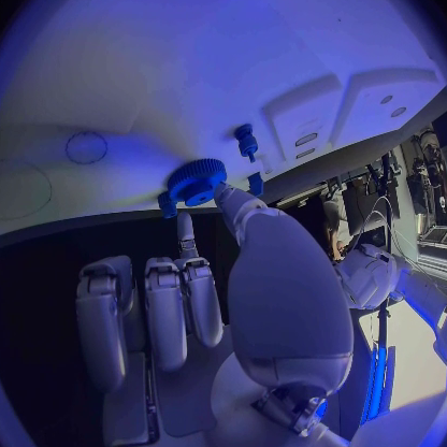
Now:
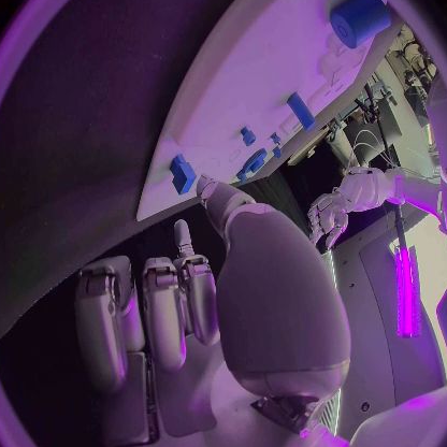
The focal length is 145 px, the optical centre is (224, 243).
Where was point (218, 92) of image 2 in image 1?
out of view
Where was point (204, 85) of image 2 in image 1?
out of view
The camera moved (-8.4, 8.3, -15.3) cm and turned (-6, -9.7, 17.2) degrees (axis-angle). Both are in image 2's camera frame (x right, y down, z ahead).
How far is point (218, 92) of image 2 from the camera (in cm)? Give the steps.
Match in image 1: out of view, so can't triangulate
Depth by eye ≈ 7.2 cm
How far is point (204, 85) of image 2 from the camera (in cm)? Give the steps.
Match in image 1: out of view, so can't triangulate
Depth by eye ≈ 6.5 cm
